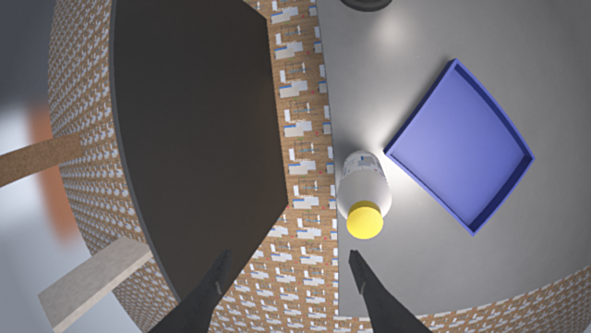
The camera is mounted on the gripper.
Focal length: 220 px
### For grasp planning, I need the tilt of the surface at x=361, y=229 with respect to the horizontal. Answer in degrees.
0

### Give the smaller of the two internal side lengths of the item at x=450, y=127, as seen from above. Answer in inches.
6.1

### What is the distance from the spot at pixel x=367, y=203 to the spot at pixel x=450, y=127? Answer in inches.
7.7

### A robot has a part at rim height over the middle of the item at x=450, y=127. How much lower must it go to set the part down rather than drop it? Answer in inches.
0.9

